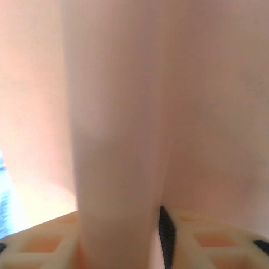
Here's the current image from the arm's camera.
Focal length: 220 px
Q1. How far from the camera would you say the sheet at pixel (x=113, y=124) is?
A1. 89 mm

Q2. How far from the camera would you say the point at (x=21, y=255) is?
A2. 56 mm

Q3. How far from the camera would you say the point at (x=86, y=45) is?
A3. 82 mm

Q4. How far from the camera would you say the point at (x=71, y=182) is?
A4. 104 mm

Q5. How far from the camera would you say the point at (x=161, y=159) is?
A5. 91 mm

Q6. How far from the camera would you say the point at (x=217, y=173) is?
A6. 87 mm

